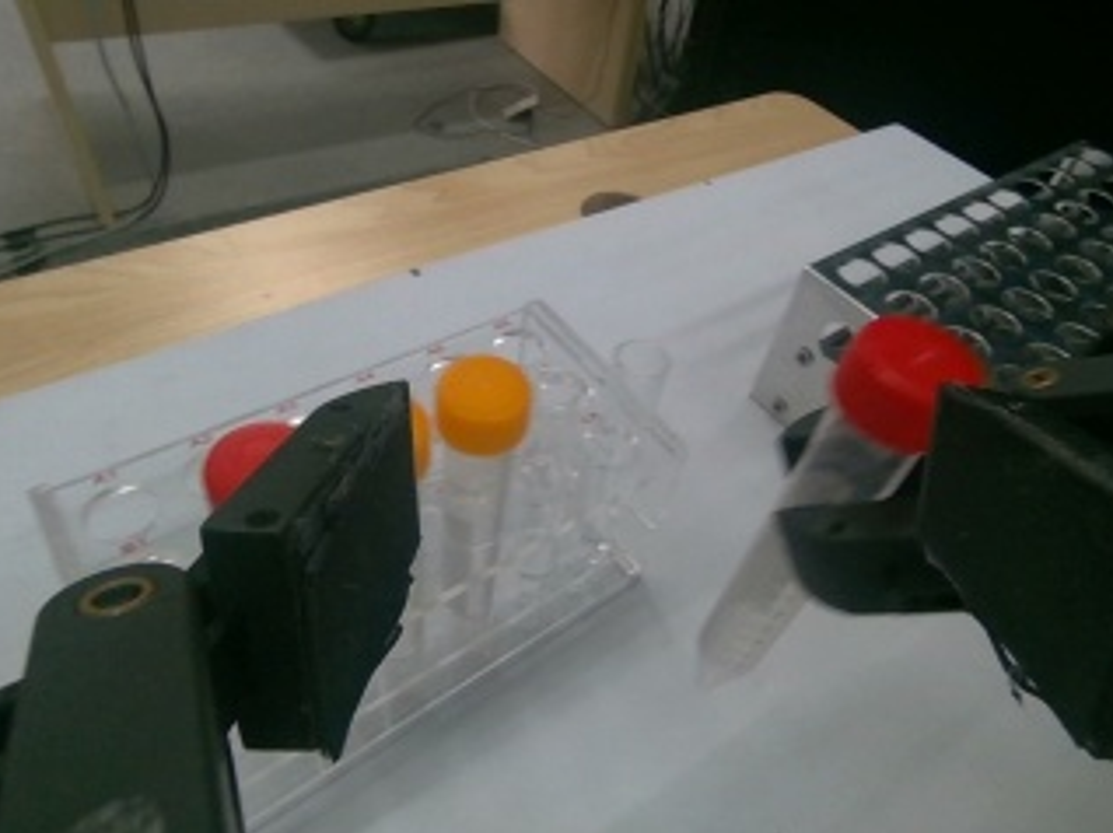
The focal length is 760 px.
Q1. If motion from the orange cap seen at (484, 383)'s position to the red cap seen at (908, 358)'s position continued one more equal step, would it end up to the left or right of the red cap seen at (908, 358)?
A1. right

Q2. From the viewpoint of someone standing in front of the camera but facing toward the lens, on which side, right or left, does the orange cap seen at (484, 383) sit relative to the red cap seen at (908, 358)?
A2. right

